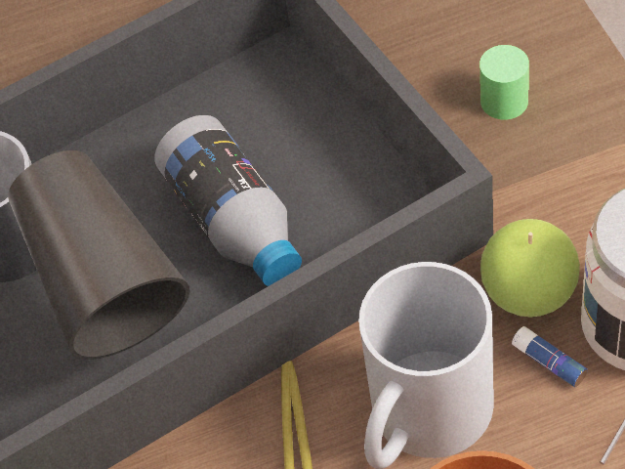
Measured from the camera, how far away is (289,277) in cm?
97.0

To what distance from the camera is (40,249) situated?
95.5cm

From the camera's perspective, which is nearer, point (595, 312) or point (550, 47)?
point (595, 312)

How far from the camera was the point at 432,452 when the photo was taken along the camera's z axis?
96.7 cm

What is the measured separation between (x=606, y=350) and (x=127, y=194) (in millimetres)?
357

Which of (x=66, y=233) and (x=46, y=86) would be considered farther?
(x=46, y=86)

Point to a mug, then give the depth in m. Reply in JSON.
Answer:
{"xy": [426, 337], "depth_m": 0.996}

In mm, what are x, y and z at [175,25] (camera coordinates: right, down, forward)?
(-98, -149, 1115)

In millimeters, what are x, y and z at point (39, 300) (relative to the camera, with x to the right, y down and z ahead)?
(-187, 45, 1067)

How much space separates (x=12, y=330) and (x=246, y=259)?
16.9 cm

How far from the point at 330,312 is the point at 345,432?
7.8cm

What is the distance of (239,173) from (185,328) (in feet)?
0.36

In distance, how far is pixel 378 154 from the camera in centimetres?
110.6

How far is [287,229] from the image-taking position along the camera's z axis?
1045mm

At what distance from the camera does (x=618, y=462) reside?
958 mm

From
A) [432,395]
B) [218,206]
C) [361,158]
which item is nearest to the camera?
[432,395]

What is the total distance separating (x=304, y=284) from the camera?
0.97 m

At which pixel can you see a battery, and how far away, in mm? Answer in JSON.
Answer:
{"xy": [549, 357], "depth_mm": 989}

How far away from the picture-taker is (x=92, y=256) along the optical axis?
36.76 inches
